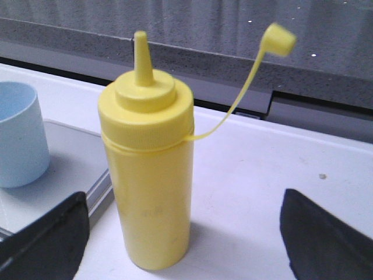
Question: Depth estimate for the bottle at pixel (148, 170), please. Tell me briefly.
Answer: Maybe 0.179m.

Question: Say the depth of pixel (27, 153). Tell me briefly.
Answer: 0.265m or so.

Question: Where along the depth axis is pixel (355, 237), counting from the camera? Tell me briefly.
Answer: It's 0.078m away.

